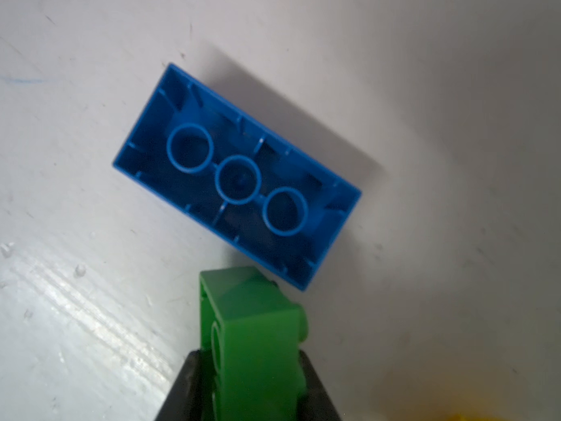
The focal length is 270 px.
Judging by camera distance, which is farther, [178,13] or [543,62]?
[543,62]

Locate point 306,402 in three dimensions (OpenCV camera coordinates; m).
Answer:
(0.006, 0.047, 0.073)

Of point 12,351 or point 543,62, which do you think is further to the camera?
point 543,62

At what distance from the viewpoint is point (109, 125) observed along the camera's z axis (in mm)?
89

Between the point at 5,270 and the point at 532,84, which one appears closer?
the point at 5,270

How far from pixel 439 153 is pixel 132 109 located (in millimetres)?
112

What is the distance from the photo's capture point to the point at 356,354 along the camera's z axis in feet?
0.355

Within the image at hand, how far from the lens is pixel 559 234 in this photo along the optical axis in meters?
0.116

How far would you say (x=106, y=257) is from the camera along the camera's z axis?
9.1cm

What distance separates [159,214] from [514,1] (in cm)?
14.9

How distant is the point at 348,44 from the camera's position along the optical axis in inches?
3.99

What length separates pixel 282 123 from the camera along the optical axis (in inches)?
3.90

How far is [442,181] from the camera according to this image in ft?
0.358

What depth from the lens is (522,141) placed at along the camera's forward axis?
0.113 metres

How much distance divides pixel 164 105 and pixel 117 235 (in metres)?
0.046

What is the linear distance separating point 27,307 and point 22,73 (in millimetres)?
77

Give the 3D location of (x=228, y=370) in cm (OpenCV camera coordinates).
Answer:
(-1.3, 3.5, 6.3)
